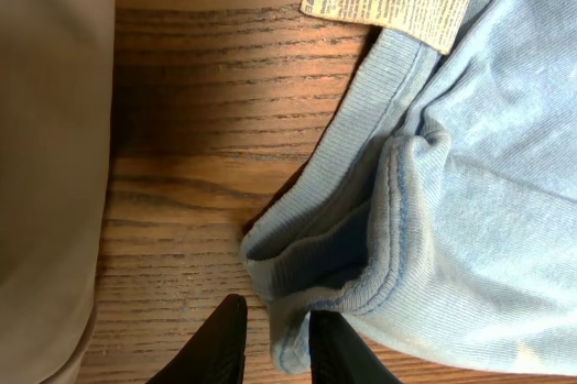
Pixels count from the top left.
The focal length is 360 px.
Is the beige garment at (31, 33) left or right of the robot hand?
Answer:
left
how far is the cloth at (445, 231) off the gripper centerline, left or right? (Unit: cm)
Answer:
right 5.7 cm
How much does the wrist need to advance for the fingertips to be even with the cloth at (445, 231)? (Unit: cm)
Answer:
~3.3 cm
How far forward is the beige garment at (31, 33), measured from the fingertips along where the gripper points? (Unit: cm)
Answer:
~1.0 cm
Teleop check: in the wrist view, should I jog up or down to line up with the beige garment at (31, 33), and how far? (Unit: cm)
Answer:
up 6.8 cm
